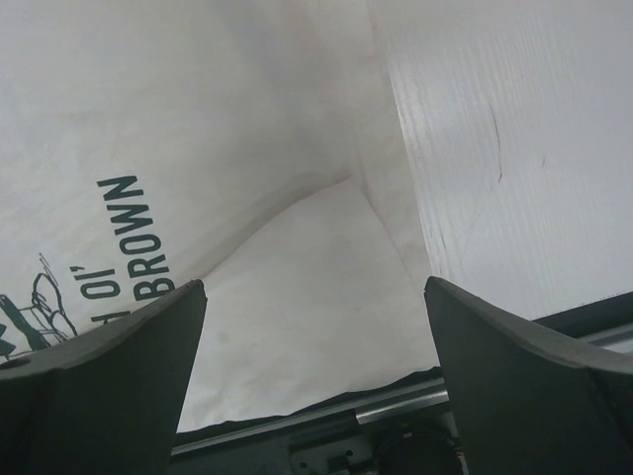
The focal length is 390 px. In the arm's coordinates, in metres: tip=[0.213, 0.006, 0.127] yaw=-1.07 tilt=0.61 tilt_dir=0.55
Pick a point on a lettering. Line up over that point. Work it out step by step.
Lettering: at (138, 237)
Where the gripper would land: (322, 225)
Offset right in the picture: about -0.128 m
Offset up in the picture: about -0.011 m
Picture right, in the arm's axes = (cos(yaw), sin(yaw)) = (cos(-1.07), sin(-1.07)) = (0.480, -0.877)
Picture up, in the arm's axes = (-sin(yaw), cos(yaw)) = (0.877, 0.480)
Move = offset right * picture right + offset up * picture up = -0.128 * (0.480, -0.877) + (-0.011) * (0.877, 0.480) = (-0.071, 0.107) m
New position = tip + move = (0.213, 0.006) + (-0.071, 0.107) = (0.142, 0.113) m
Distance to move = sqrt((-0.071)^2 + 0.107^2) = 0.128 m
Lined up before moving (within 0.02 m)? 0.128 >= 0.02, so no
